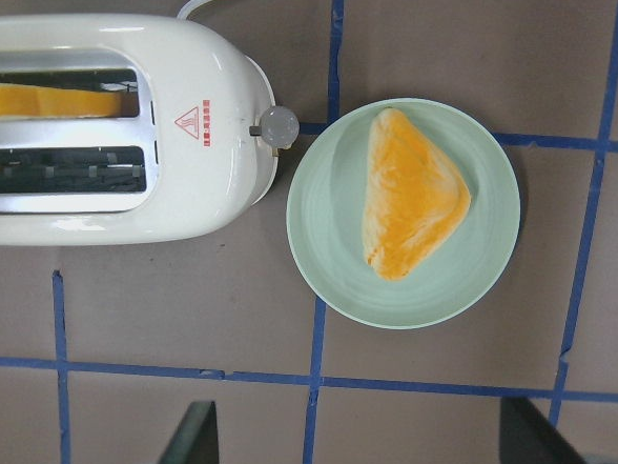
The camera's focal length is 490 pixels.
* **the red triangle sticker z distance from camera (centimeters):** 26.9
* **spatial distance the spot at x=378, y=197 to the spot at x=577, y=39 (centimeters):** 21.6
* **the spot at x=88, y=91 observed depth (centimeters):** 28.2
